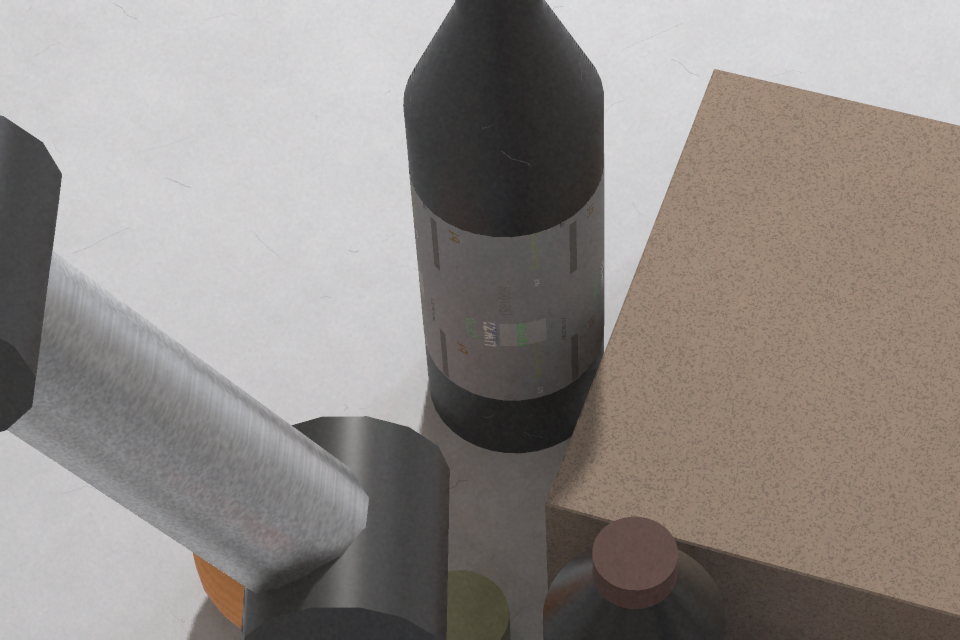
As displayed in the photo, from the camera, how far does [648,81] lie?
1.260 metres

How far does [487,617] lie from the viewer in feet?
3.500

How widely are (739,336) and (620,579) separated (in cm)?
17.2

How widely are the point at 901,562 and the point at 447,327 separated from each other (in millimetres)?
208

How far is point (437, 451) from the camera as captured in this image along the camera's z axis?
89.0 centimetres

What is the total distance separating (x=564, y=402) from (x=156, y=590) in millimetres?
186

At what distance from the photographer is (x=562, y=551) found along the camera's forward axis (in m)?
1.052

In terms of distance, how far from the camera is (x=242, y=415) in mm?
817

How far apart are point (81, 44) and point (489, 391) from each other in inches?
12.29

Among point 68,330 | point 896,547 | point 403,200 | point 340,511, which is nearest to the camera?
point 68,330

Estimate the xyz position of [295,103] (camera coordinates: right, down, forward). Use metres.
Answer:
(-0.087, -0.102, 1.260)

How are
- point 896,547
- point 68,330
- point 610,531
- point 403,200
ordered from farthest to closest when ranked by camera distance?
point 403,200
point 896,547
point 610,531
point 68,330

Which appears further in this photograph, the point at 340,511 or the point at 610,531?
the point at 610,531

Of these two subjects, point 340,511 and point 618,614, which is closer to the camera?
point 340,511

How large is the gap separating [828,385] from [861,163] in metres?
0.114

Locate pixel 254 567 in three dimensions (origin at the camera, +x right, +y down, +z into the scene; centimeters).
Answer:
(-7.0, 7.7, 83.7)

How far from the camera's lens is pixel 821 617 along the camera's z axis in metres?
1.026

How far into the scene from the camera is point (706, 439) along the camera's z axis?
41.04 inches

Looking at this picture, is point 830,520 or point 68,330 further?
point 830,520

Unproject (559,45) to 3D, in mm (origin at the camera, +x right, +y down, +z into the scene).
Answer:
(29, -100, 979)

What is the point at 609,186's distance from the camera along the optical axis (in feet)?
4.015

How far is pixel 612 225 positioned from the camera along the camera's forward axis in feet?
3.971

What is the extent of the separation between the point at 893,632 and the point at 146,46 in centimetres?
48.4
